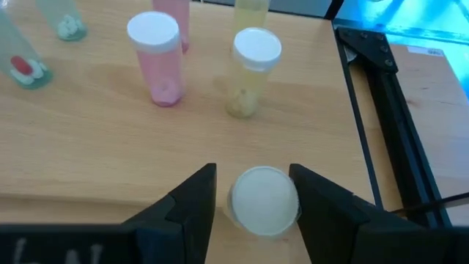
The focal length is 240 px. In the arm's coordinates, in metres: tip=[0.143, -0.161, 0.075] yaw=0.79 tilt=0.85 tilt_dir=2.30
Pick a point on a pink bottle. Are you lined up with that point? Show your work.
Pink bottle: pixel (157, 57)
Where the gripper would land if lowered vertically: (257, 170)
Offset right in the picture ≈ -0.053 m
Offset up in the picture ≈ 0.060 m
Picture right, in the arm's axes = (cos(yaw), sin(yaw)) = (cos(0.79), sin(0.79)) = (0.704, 0.710)
Picture up, in the arm's axes = (-sin(yaw), cos(yaw)) = (-0.710, 0.704)
Move = offset right × picture right + offset up × picture up = -0.053 × (0.704, 0.710) + 0.060 × (-0.710, 0.704) = (-0.080, 0.005) m
Target = tip + move = (0.143, -0.161) + (-0.080, 0.005) = (0.063, -0.156) m
Length of the move = √((-0.080)² + 0.005²) = 0.080 m
Lined up (within 0.02 m)? 0.080 ≥ 0.02, so no
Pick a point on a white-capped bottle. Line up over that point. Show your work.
White-capped bottle: pixel (264, 199)
Where the gripper would land if lowered vertically: (257, 170)
Offset right in the picture ≈ 0.001 m
Offset up in the picture ≈ -0.015 m
Picture right, in the arm's axes = (cos(yaw), sin(yaw)) = (cos(0.79), sin(0.79)) = (0.704, 0.710)
Picture up, in the arm's axes = (-sin(yaw), cos(yaw)) = (-0.710, 0.704)
Move = offset right × picture right + offset up × picture up = 0.001 × (0.704, 0.710) + (-0.015) × (-0.710, 0.704) = (0.011, -0.010) m
Target = tip + move = (0.143, -0.161) + (0.011, -0.010) = (0.154, -0.171) m
Length of the move = √(0.011² + (-0.010)²) = 0.015 m
Lined up before the move (within 0.02 m)? 0.015 < 0.02, so yes
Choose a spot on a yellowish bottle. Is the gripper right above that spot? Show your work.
Yellowish bottle: pixel (250, 72)
Where the gripper would land if lowered vertically: (257, 170)
Offset right in the picture ≈ -0.002 m
Offset up in the picture ≈ 0.054 m
Picture right, in the arm's axes = (cos(yaw), sin(yaw)) = (cos(0.79), sin(0.79)) = (0.704, 0.710)
Picture up, in the arm's axes = (-sin(yaw), cos(yaw)) = (-0.710, 0.704)
Move = offset right × picture right + offset up × picture up = -0.002 × (0.704, 0.710) + 0.054 × (-0.710, 0.704) = (-0.040, 0.037) m
Target = tip + move = (0.143, -0.161) + (-0.040, 0.037) = (0.103, -0.124) m
Length of the move = √((-0.040)² + 0.037²) = 0.054 m
Lined up (within 0.02 m)? 0.054 ≥ 0.02, so no
